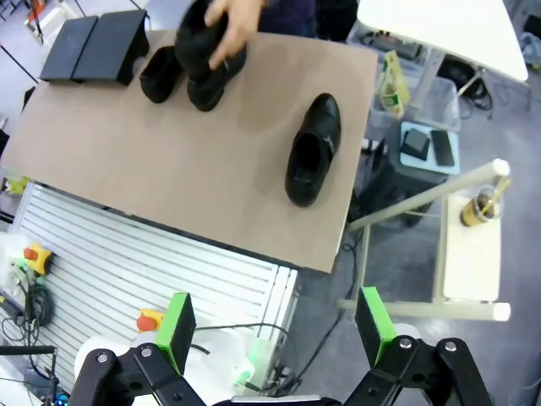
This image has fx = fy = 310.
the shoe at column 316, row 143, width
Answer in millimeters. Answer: 84 millimeters
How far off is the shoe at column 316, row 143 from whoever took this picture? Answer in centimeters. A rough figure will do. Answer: 60 centimeters
